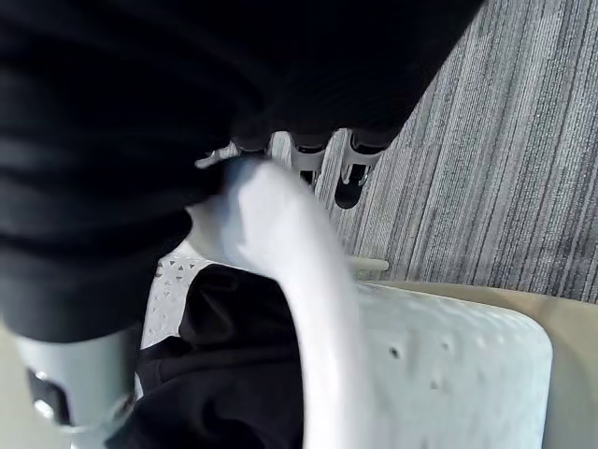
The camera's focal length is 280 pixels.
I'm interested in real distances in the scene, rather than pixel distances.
Can you measure pixel [248, 263] to pixel [275, 233]?
It comes to 19 millimetres.
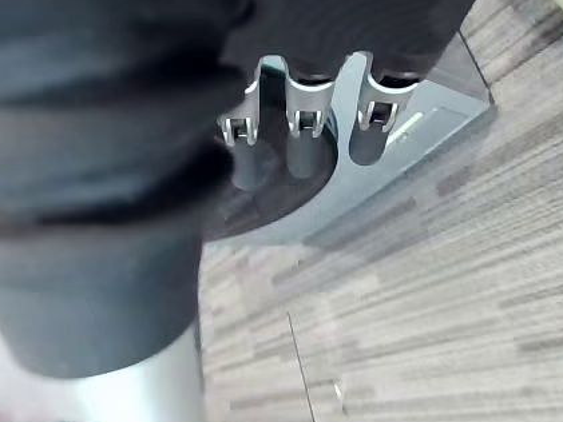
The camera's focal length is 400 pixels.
Can you measure pixel [219, 116] to pixel [371, 139]?
It comes to 116 millimetres.
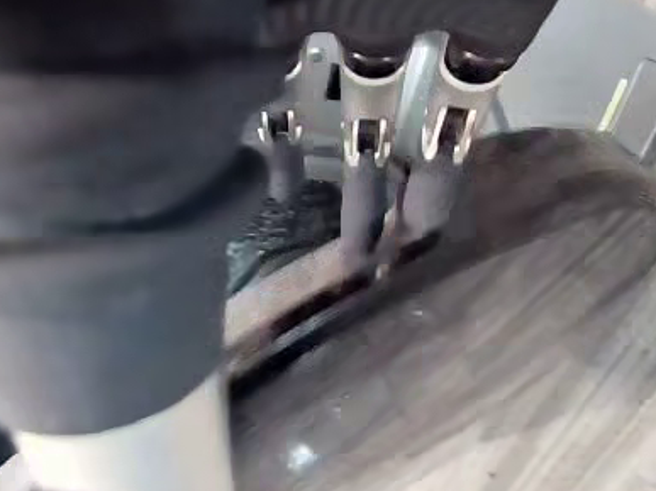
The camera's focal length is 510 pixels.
Can you measure pixel [356, 210] to pixel [260, 398]?
It comes to 80 millimetres.
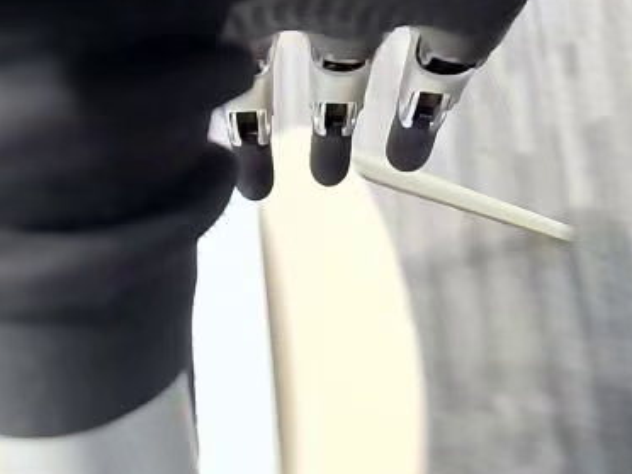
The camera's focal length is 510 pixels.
Can you measure pixel [109, 126] to pixel [530, 257]?
It comes to 730 millimetres.
